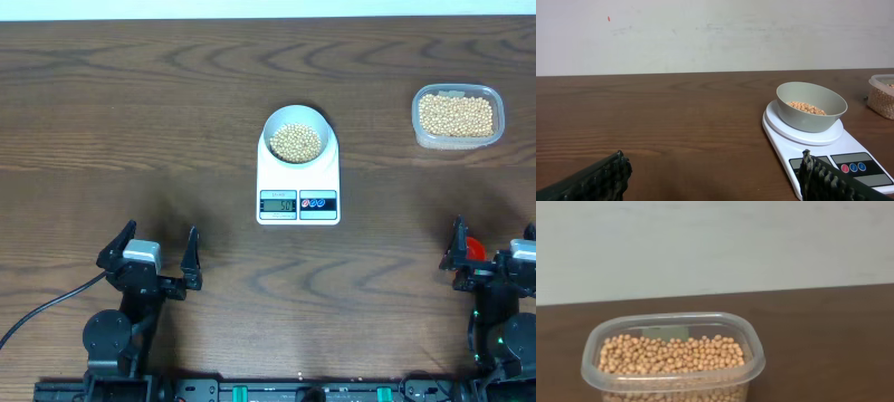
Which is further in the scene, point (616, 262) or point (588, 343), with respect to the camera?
point (616, 262)

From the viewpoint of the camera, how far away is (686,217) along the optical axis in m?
0.59

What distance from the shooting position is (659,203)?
0.57m

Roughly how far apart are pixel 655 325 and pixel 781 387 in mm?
151

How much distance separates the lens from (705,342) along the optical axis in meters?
0.40

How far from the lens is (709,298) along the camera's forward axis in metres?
0.63

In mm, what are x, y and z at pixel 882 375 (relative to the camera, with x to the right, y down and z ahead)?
(189, 84, 438)

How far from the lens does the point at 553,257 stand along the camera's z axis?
1.879 ft

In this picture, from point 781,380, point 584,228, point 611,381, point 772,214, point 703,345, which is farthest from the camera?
point 772,214

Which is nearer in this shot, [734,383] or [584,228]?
[734,383]

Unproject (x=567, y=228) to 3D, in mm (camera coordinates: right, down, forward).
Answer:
(-215, -106, 562)

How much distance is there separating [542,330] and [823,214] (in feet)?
1.50

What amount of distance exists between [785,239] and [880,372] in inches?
10.78

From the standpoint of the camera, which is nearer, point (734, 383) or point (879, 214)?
point (734, 383)

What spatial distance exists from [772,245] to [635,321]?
1.033ft

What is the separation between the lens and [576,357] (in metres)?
0.46

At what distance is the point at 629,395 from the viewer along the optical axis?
311 mm

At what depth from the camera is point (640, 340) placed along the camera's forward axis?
38.5 cm

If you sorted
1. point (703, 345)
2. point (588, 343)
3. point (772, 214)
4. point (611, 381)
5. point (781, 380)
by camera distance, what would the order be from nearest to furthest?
1. point (611, 381)
2. point (588, 343)
3. point (703, 345)
4. point (781, 380)
5. point (772, 214)

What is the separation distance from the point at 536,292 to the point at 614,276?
12.4 cm

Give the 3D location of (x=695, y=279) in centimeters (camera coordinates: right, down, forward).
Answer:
(-3.3, -3.4, 62.9)

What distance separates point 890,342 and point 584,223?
0.45 metres

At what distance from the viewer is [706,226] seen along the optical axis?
1.970 ft
